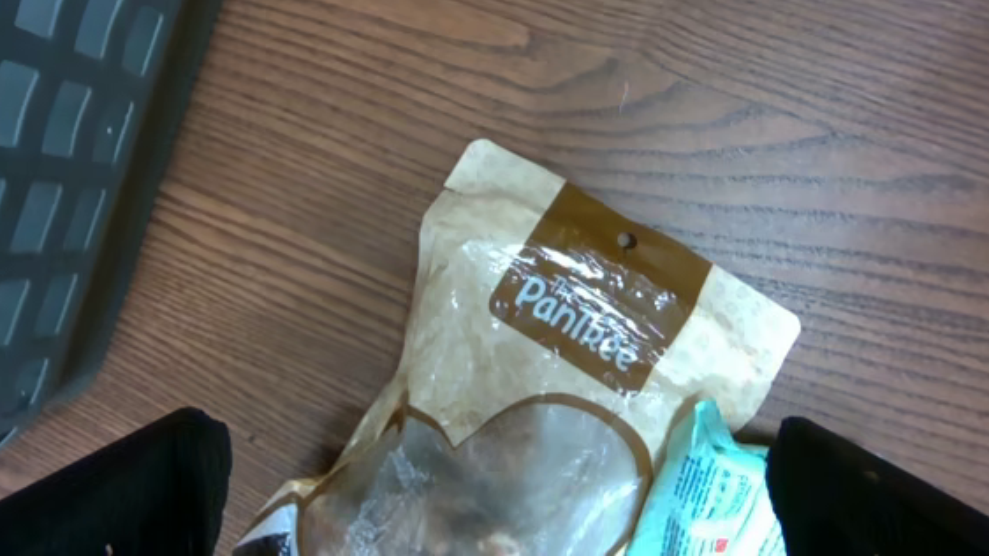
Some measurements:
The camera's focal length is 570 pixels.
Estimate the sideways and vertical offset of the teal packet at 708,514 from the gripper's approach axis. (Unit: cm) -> Shift 7.8 cm right and 10.7 cm down.
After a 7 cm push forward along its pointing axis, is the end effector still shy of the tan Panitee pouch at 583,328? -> yes
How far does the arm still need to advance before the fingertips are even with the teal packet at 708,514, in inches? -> Close to 2.7 in.
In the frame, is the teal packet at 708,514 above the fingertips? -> No.
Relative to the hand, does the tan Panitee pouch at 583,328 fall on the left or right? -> Right, no doubt.
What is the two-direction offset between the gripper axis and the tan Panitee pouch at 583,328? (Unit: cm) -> Shift 3.6 cm right and 5.6 cm down.
